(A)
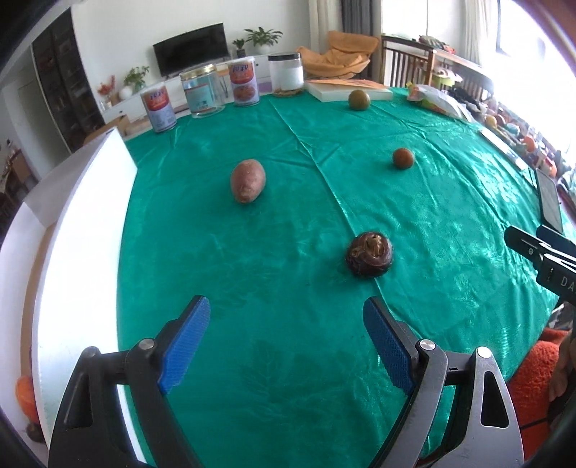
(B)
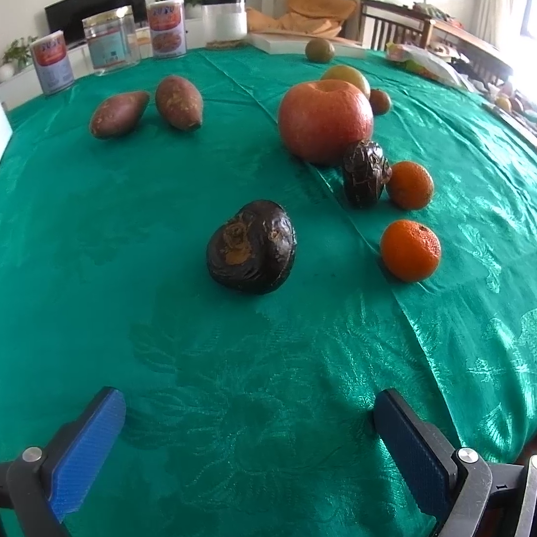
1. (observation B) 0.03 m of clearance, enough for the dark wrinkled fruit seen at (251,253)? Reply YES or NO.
NO
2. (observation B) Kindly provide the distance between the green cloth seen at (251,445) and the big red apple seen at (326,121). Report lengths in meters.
0.18 m
